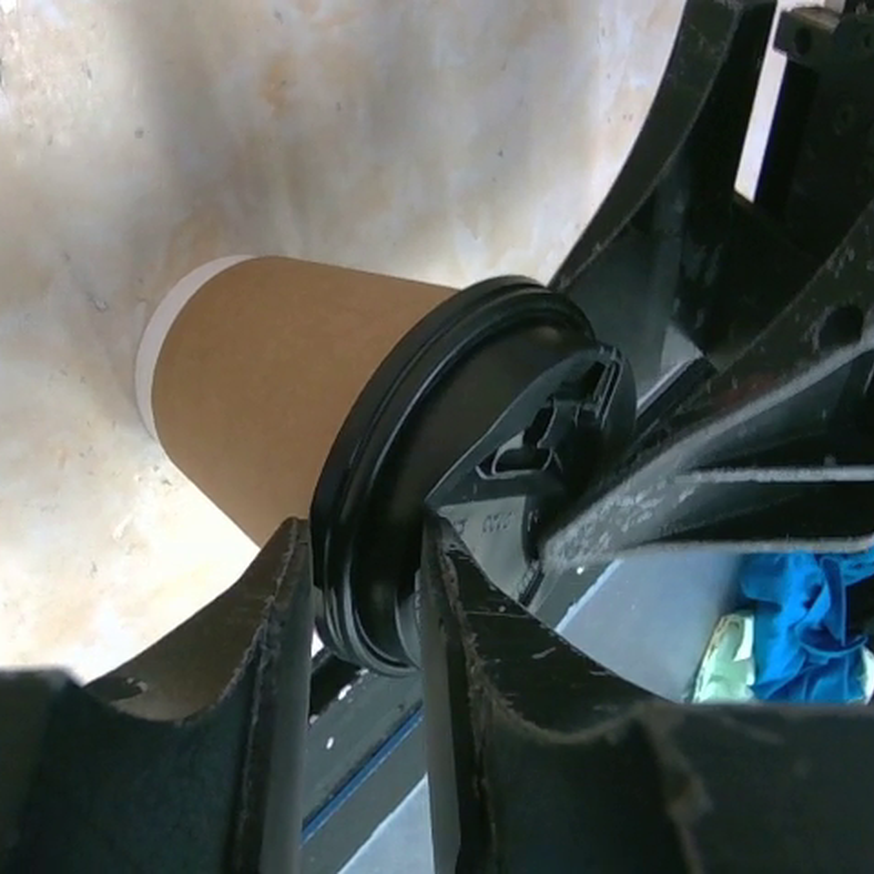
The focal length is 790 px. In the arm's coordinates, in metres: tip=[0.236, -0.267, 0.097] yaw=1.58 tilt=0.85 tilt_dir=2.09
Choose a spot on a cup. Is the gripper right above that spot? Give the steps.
Cup: pixel (281, 392)
Spot straight below the gripper: (236, 463)
Gap right in the picture ≈ 0.004 m
Gap up in the picture ≈ 0.020 m
Picture right, in the arm's axes = (cos(yaw), sin(yaw)) = (cos(1.58), sin(1.58)) = (-0.009, 1.000)
Picture up, in the arm's axes = (-sin(yaw), cos(yaw)) = (-1.000, -0.009)
Move = gap right · picture right + gap up · picture up = 0.004 · (-0.009, 1.000) + 0.020 · (-1.000, -0.009) = (-0.020, 0.004) m
Goal = tip + move = (0.236, -0.267) + (-0.020, 0.004) = (0.216, -0.263) m
Distance to move = √((-0.020)² + 0.004²) = 0.02040 m
Lined up (within 0.02 m)? 0.02040 ≥ 0.02, so no
